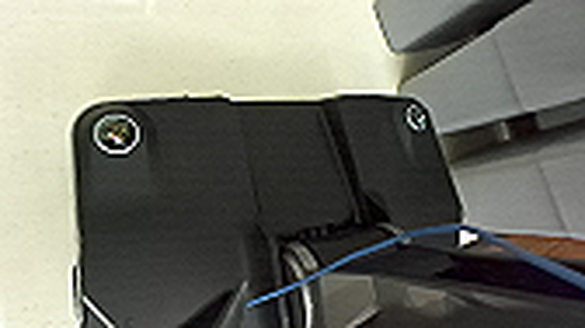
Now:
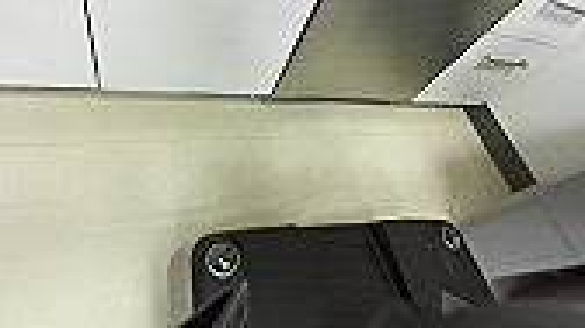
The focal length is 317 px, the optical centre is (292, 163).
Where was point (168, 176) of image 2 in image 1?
[79, 39]
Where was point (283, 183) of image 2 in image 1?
[232, 55]
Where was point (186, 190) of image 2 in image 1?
[104, 58]
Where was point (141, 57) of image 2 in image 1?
out of view
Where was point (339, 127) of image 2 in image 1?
out of view
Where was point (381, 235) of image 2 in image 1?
[334, 113]
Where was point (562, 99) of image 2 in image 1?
out of view
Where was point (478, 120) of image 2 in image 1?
out of view
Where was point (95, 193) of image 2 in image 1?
out of view
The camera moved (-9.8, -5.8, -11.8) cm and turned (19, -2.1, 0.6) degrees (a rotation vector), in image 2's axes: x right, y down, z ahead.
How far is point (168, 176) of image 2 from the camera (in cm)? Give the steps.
In image 1: (79, 39)
Lens distortion: small
Corrected for the turn = (79, 39) rotated by (-19, 2.1, -0.6) degrees = (108, 153)
Disparity in x = 108 - 168 = -60 px
Pixels from centre = 108 - 292 = -184 px
Depth = (focal length * move right - pixels from centre * move ahead) / disparity = (317 * (-9.8) - (-184) * (-11.8)) / (-60) = (-3106.6 - 2171.2) / (-60) = -5277.8 / (-60) = 88.0 cm
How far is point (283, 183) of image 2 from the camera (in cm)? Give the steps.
In image 1: (232, 55)
Lens distortion: small
Corrected for the turn = (232, 55) rotated by (-19, 2.1, -0.6) degrees = (246, 165)
Disparity in x = 246 - 283 = -37 px
Pixels from centre = 246 - 292 = -46 px
Depth = (focal length * move right - pixels from centre * move ahead) / disparity = (317 * (-9.8) - (-46) * (-11.8)) / (-37) = (-3106.6 - 542.8) / (-37) = -3649.4 / (-37) = 98.6 cm
